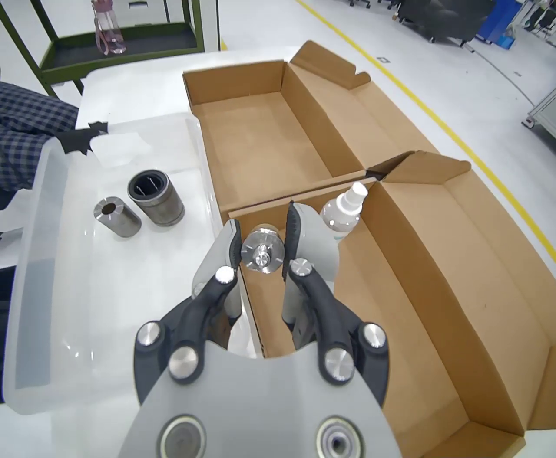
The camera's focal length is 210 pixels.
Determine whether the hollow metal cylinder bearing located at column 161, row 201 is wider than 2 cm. yes
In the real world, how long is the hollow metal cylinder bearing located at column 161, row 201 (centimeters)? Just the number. 8
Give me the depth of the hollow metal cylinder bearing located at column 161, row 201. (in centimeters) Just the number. 26
